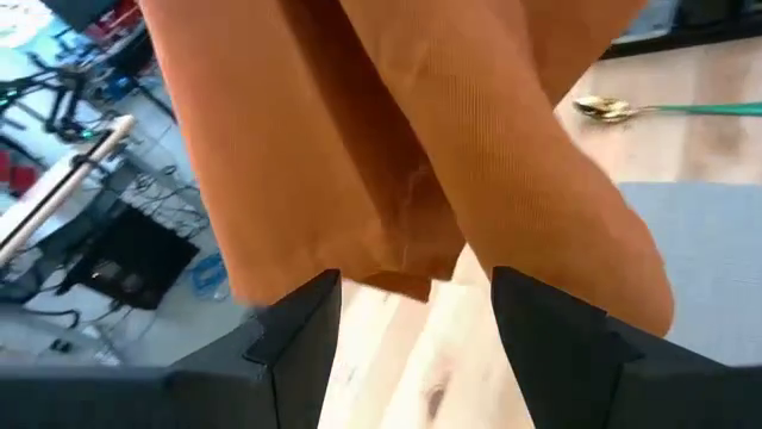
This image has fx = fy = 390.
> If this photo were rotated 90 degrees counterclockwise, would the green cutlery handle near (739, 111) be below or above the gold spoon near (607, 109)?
above
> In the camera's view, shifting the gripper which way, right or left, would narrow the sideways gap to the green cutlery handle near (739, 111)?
right
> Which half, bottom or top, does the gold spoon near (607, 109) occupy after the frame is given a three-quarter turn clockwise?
top
